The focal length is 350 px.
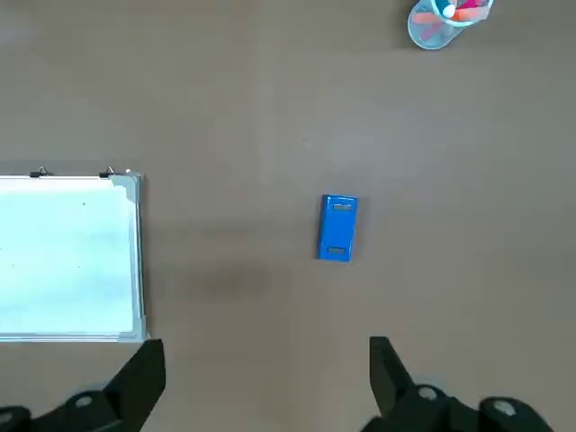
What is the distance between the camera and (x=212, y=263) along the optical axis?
2.019ft

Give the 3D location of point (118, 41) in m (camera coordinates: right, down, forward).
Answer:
(-0.285, -0.293, 0.576)

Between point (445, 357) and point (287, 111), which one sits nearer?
point (287, 111)

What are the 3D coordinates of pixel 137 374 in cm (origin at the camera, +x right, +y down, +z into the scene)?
(-5.1, 5.2, 11.5)

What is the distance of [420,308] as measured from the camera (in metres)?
0.622

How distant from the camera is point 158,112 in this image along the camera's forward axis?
58.8 centimetres

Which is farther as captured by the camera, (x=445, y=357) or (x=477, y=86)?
(x=445, y=357)

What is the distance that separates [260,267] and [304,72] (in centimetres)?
34.2

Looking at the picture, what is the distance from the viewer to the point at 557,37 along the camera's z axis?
57.2cm

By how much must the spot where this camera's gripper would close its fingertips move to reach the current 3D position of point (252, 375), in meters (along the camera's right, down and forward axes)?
(-0.059, 0.236, 0.481)

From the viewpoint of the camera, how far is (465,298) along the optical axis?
61.9cm

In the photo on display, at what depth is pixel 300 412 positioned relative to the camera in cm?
64.4

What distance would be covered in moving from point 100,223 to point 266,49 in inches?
16.14

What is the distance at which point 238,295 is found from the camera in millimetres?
621

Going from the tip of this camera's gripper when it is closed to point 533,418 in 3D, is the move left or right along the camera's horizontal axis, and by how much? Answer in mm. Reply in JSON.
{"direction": "right", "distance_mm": 69}

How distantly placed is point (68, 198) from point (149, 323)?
26.0cm

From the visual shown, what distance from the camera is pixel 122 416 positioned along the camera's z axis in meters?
0.106

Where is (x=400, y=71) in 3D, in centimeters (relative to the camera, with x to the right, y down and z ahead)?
(18.7, -24.4, 57.9)

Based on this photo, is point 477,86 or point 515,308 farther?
point 515,308

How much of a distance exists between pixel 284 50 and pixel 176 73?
185 mm

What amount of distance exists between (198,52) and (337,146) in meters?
0.281

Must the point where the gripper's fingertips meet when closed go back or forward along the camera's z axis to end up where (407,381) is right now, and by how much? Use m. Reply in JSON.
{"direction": "back", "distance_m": 0.049}

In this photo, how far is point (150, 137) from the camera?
59.3cm

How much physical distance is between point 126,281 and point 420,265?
519 mm

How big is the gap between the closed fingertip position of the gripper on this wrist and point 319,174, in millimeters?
465
